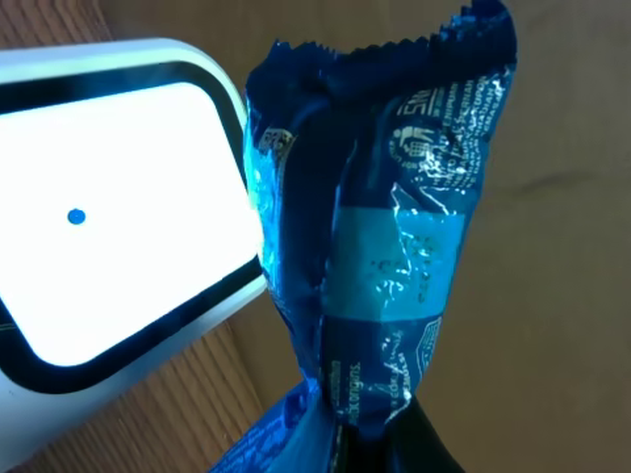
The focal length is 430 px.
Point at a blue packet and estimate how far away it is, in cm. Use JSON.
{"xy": [383, 237], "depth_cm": 6.1}
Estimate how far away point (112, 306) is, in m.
0.108
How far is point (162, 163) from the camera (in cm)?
11.9
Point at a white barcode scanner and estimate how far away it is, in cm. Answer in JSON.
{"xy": [93, 237], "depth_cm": 10.5}
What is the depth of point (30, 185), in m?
0.095
